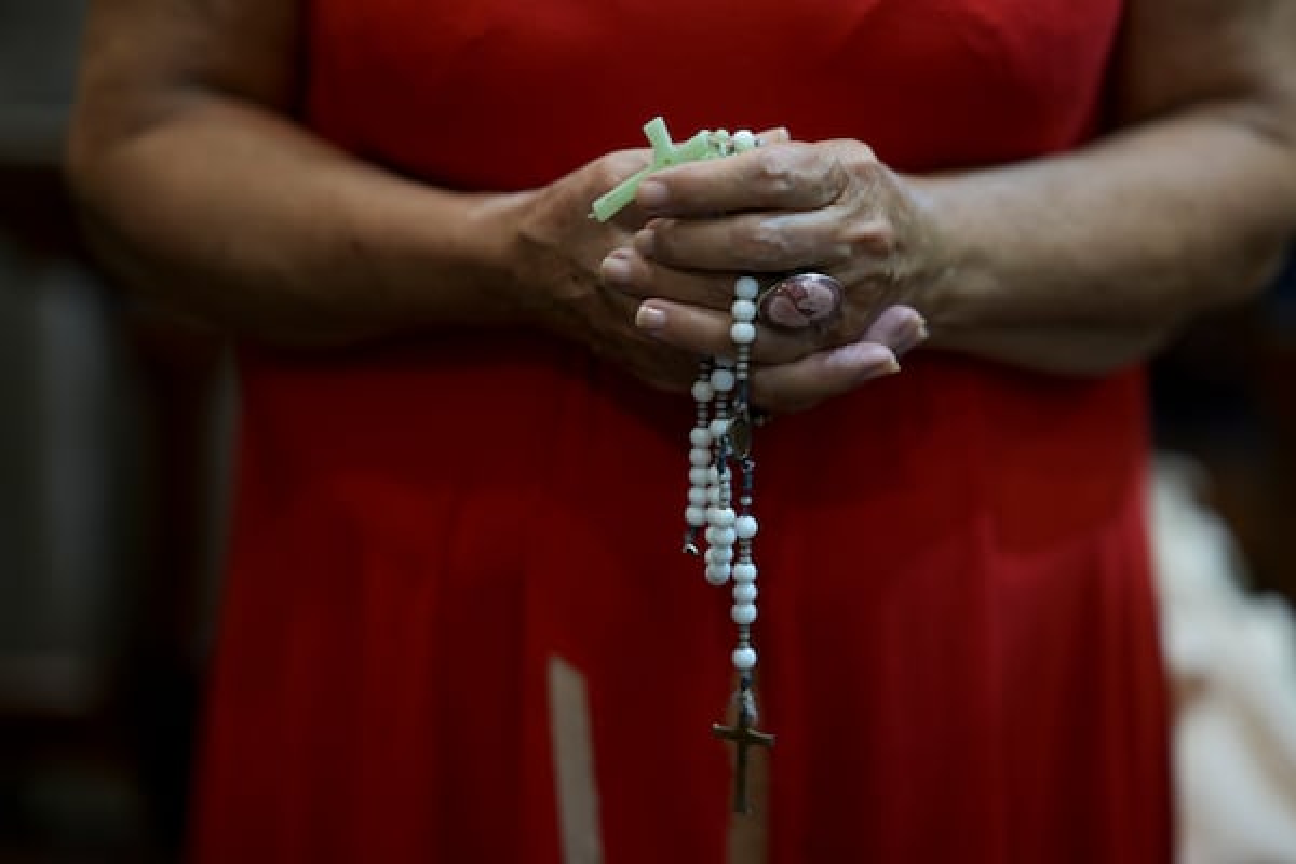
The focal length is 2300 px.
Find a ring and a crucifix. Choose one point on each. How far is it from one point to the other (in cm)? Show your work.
Ring: pixel (800, 301), depth ~ 80.6 cm
Crucifix: pixel (744, 741), depth ~ 87.0 cm
Offset across the image ~ 16.4 cm
Depth offset = 87.0 - 80.6 = 6.4 cm
Total distance = sqrt(offset across the image**2 + depth offset**2) = sqrt(16.4**2 + 6.4**2) = 17.6 cm
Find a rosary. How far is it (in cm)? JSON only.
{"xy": [729, 435], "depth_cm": 82.4}
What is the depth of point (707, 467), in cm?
83.2
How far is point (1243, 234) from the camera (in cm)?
94.9
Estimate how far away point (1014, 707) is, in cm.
96.0
